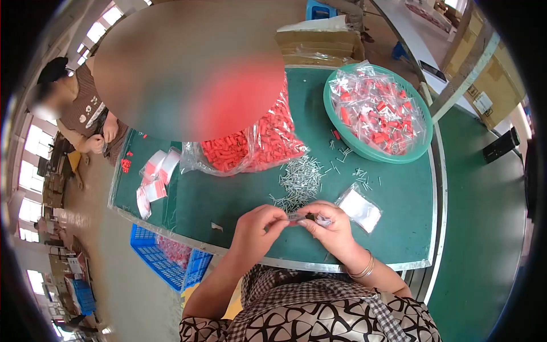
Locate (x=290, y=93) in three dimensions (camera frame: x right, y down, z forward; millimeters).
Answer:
(53, -253, 474)

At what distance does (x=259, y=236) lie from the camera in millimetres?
255

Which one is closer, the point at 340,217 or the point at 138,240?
the point at 340,217

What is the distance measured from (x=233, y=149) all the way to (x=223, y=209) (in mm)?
151

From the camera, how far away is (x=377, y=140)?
0.952 ft

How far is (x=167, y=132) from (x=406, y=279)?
938 mm

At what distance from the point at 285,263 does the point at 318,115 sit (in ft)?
1.215

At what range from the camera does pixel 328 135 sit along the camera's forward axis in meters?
0.410

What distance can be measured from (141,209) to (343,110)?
0.628m

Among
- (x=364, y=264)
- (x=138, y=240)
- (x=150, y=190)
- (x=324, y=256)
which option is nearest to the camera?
(x=364, y=264)

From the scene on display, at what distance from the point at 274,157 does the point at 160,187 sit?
1.159 ft

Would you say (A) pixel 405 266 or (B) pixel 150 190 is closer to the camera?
(A) pixel 405 266

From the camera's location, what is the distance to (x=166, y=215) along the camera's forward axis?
43.9 centimetres

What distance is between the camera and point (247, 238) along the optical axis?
0.253m

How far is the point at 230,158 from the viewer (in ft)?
1.372

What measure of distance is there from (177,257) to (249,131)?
1210mm

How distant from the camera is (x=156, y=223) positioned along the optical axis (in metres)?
0.435

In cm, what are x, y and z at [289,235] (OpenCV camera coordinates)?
(3.7, 12.4, 37.2)

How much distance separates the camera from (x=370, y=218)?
33.3 centimetres

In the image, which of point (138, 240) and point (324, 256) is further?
point (138, 240)

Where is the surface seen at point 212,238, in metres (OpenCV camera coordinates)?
(-0.151, 0.149, 0.398)

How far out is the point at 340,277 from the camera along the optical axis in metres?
0.367

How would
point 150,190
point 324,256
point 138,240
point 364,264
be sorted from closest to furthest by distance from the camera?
point 364,264, point 324,256, point 150,190, point 138,240
